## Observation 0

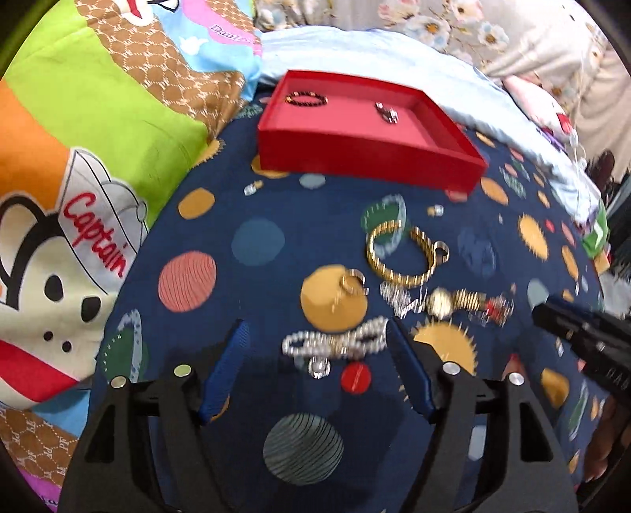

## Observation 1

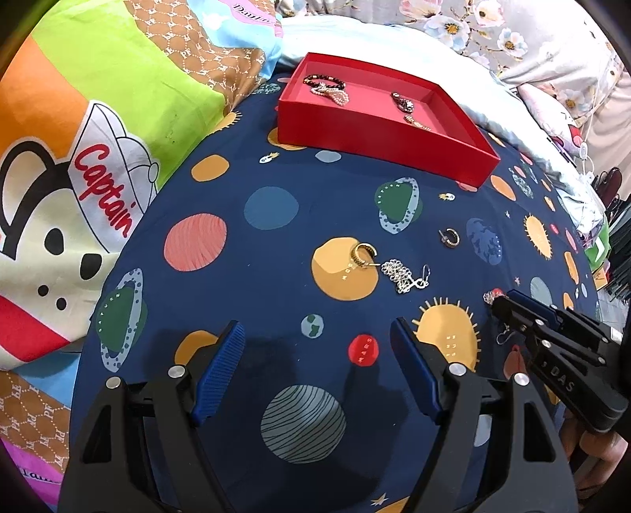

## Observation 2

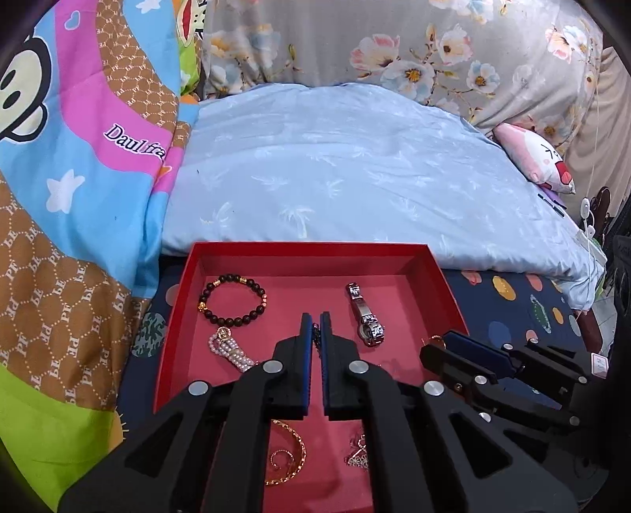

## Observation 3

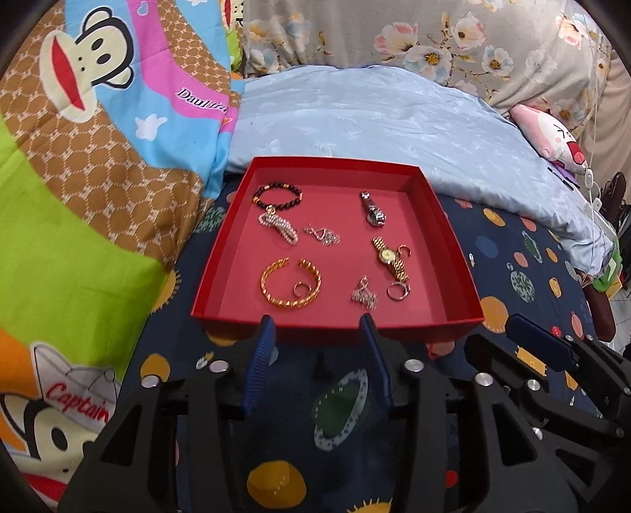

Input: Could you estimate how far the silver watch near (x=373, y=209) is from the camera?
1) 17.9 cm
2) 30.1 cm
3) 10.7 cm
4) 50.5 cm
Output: 2
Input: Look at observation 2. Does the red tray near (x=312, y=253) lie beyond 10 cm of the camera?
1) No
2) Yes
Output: 2
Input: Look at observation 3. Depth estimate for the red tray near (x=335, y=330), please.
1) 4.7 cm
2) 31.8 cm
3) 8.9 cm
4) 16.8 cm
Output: 4
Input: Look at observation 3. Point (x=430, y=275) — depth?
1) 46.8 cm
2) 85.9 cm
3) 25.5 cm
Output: 3
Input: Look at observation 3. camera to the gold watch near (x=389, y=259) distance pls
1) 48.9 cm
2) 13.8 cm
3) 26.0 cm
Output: 3
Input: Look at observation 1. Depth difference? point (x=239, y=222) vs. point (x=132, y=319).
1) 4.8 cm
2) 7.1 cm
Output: 1
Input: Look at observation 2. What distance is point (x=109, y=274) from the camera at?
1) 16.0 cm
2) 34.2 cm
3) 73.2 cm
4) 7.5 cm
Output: 1
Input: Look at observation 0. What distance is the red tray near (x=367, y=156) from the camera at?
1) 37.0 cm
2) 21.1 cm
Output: 2
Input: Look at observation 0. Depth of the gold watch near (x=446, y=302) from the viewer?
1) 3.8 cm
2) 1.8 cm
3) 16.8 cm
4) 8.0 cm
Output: 3
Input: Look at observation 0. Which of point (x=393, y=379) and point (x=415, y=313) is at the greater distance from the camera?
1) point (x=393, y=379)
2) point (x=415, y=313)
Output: 2
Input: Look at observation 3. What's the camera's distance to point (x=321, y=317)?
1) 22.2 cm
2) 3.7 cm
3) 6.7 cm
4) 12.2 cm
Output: 1
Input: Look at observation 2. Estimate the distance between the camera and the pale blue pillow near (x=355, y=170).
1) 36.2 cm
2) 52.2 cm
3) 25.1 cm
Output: 1
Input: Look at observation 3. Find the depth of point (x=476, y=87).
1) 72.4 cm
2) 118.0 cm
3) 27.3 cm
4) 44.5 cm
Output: 1
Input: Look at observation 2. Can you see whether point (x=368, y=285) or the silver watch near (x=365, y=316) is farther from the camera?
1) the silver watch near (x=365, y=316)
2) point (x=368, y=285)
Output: 2
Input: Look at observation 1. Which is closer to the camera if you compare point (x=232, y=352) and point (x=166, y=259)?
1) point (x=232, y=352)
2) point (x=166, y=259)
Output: 1
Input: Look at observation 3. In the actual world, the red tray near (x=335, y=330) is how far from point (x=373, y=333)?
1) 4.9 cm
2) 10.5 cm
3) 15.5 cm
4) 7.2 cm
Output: 4
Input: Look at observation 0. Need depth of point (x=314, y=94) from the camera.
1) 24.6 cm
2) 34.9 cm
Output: 2
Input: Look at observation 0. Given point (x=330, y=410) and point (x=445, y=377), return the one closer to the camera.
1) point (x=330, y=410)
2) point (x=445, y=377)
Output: 2
